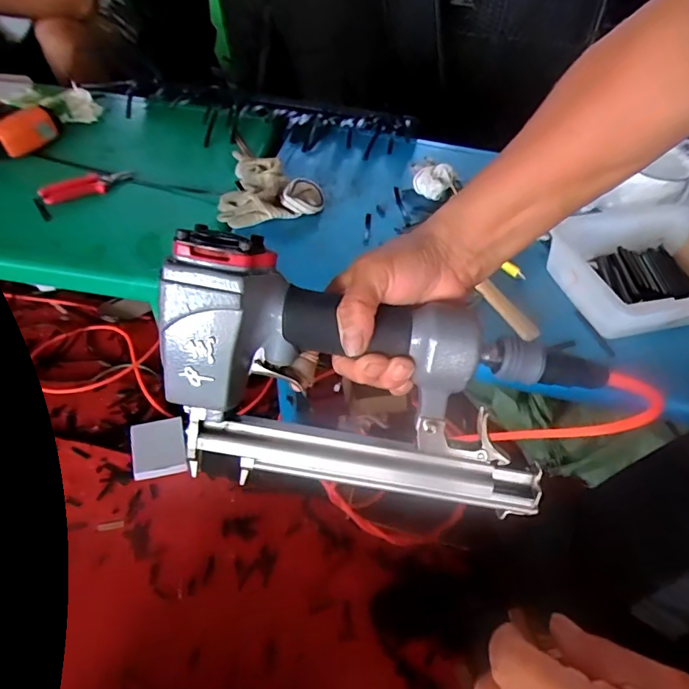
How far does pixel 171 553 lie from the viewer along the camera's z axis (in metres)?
0.94

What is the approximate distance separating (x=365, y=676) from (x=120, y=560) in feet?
1.61

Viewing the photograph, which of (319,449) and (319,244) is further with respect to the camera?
(319,244)

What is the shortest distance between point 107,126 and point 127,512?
769 mm

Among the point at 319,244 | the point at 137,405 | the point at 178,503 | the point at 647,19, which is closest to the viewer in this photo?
the point at 647,19

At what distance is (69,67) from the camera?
1369 millimetres

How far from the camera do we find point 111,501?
3.245 ft

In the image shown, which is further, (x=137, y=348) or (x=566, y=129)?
(x=137, y=348)

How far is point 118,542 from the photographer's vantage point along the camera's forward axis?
95.2 cm

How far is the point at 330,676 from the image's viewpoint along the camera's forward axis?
2.657 ft

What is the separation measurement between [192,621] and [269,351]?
0.77m

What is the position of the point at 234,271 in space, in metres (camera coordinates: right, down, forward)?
(-0.063, -0.042, 0.285)

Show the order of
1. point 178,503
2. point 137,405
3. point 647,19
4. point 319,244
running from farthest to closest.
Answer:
point 137,405, point 178,503, point 319,244, point 647,19

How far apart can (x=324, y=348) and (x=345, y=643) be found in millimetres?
727

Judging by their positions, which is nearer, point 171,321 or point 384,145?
point 171,321

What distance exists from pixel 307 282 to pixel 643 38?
588 mm

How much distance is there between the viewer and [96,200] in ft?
2.76

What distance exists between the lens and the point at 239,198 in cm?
84.0

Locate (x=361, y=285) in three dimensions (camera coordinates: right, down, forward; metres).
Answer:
(0.010, -0.034, 0.287)

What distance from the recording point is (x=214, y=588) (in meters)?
0.91

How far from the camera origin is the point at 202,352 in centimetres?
29.5

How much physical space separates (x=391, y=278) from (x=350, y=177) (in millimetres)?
697

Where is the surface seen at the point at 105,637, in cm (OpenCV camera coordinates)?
(-41.4, 50.7, 86.4)
